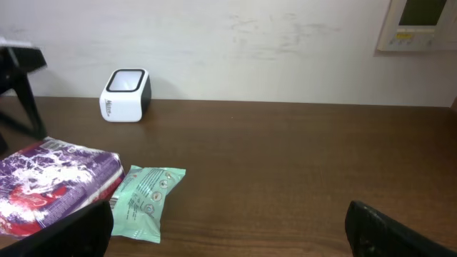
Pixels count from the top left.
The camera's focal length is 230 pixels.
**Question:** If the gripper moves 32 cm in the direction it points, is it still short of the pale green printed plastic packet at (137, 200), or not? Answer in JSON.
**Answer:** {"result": false}

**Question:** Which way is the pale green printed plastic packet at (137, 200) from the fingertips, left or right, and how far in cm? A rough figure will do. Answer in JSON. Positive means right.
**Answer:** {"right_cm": -10}

